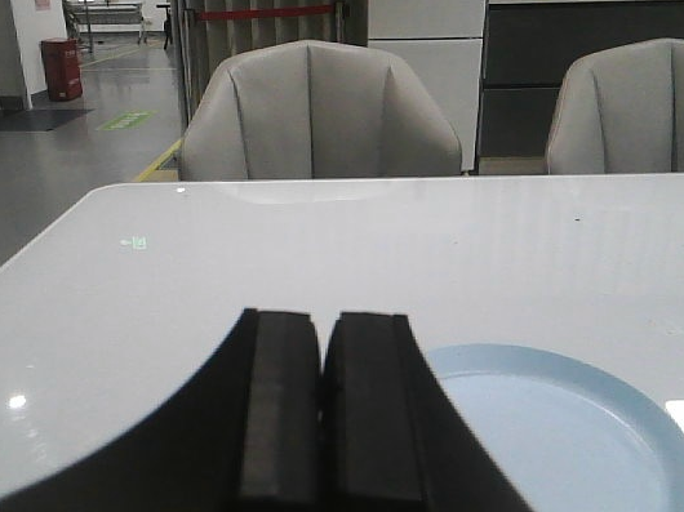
Need the farther of the surface at (x=635, y=178) and the surface at (x=391, y=455) from the camera. The surface at (x=635, y=178), I'd say.
If I'm looking through this camera, how far away is the surface at (x=567, y=90) (cm)? The depth is 103.7 centimeters.
Estimate how far the surface at (x=635, y=178) lies from the surface at (x=640, y=103) in the physical scene. (Unit: cm) Close to 23.0 centimeters.
